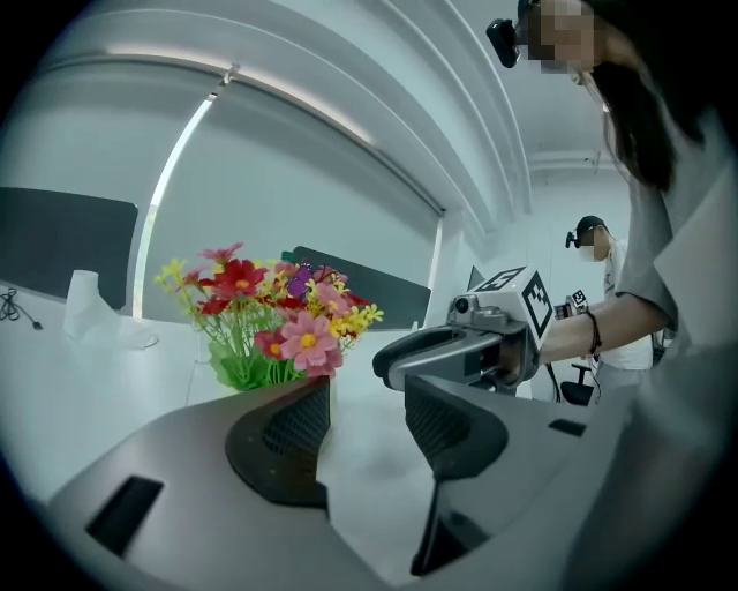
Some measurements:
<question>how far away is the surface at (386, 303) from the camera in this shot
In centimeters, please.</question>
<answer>About 72.9 cm</answer>
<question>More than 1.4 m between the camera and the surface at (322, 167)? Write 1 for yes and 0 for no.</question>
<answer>0</answer>
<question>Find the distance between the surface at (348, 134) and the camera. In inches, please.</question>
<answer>About 28.8 in</answer>
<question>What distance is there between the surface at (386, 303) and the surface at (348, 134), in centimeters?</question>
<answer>About 90.2 cm</answer>
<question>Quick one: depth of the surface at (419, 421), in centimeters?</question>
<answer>About 8.0 cm</answer>
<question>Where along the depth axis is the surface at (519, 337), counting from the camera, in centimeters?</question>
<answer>About 12.8 cm</answer>
